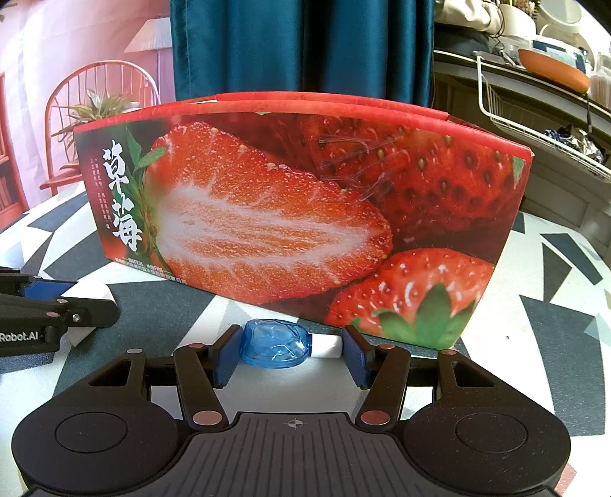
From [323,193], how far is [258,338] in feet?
0.249

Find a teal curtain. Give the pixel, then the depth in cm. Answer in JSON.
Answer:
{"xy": [301, 46], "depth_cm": 36.4}

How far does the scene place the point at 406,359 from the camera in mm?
84

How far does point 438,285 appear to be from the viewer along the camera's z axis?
134mm

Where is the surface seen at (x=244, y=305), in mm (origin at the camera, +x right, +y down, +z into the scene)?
(-33, 26, 192)

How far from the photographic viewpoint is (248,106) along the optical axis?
116mm

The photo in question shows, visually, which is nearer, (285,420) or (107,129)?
(285,420)

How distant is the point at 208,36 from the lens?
0.362 m

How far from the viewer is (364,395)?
13.8cm

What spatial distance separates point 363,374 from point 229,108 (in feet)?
0.425

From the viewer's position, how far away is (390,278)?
0.141 metres

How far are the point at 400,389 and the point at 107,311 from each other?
17.9cm

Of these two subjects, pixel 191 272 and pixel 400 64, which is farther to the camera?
pixel 400 64

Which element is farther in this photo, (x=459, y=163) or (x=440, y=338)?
(x=440, y=338)

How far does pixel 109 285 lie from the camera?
0.205 meters

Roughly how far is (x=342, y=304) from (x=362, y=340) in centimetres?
4.7

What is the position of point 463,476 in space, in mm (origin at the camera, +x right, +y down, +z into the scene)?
(31, 38, 34)

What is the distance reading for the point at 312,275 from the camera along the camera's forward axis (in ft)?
0.516

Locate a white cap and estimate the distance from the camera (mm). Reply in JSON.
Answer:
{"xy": [327, 346], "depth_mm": 146}
